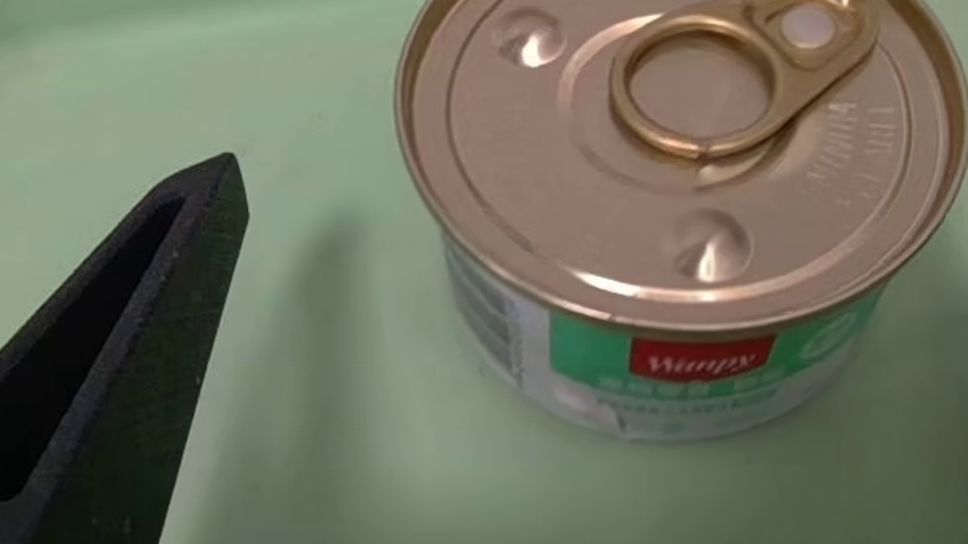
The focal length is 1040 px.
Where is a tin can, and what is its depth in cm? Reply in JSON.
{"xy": [683, 99], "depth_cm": 12.4}
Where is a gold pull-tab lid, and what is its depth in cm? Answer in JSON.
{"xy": [796, 23], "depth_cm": 12.8}
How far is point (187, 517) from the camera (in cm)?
13.1
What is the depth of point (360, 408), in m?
0.14
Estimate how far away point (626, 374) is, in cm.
11.7
